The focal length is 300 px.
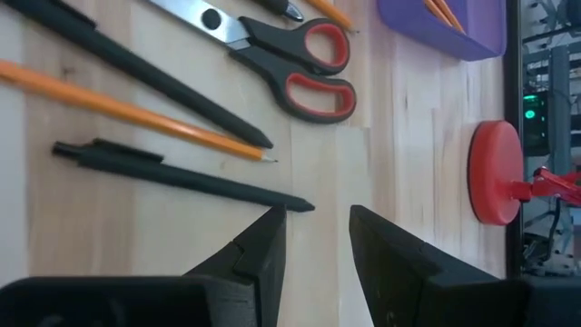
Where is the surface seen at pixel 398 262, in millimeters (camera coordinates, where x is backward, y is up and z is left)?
(-69, -22, -25)

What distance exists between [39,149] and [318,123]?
0.497ft

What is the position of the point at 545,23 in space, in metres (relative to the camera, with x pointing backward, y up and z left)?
(-2.939, 1.435, -2.533)

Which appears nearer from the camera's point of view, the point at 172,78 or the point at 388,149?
the point at 172,78

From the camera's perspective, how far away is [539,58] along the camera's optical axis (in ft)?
8.20

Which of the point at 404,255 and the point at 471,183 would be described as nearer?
the point at 404,255

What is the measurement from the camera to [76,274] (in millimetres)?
125

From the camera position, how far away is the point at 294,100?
191 millimetres

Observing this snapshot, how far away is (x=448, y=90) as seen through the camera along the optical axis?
348mm

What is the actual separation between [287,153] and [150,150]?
0.277 feet

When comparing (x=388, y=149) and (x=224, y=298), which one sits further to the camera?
(x=388, y=149)

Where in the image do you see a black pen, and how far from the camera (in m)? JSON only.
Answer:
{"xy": [182, 173], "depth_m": 0.147}

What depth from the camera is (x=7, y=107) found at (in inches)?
4.38

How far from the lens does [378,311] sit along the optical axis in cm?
8.1

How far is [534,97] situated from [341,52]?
2.85 m

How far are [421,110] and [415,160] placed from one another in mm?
55

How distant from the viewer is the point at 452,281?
0.06 metres

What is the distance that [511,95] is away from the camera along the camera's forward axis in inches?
18.58
